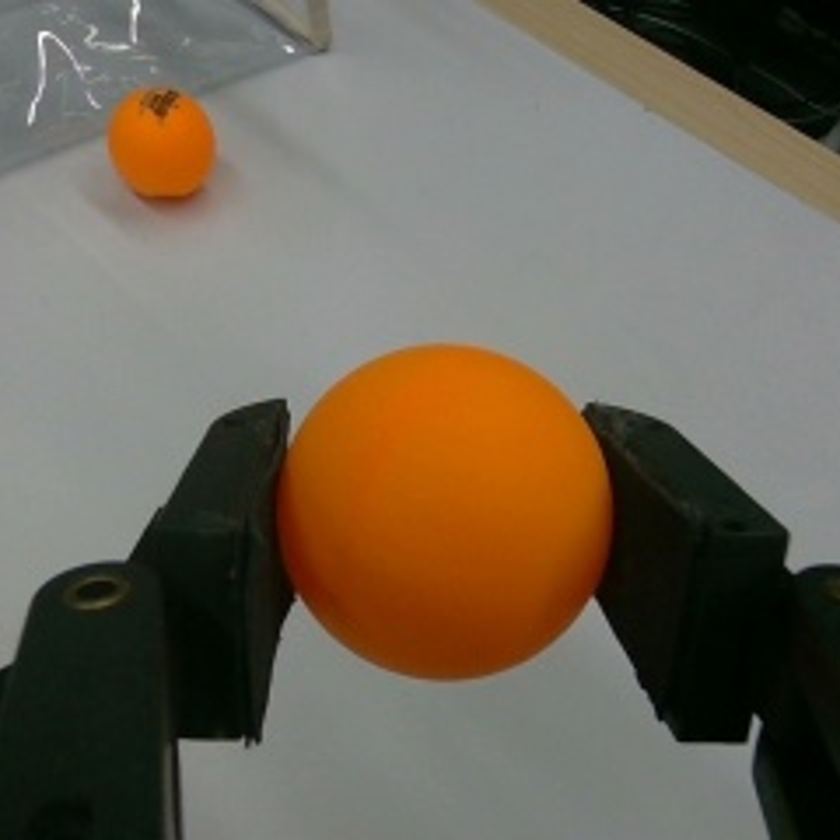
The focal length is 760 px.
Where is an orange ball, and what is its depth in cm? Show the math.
Location: (159, 131)
Edge pixels: (162, 89), (162, 197)
Span in pixels = 197 - 89 = 108 px
Actual span ≈ 3.8 cm
Distance from the camera = focal length · actual span / span in pixels = 760 · 3.8 / 108 = 26.7 cm
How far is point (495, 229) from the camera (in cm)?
31.9
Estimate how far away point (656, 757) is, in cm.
20.7
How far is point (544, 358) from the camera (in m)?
0.282
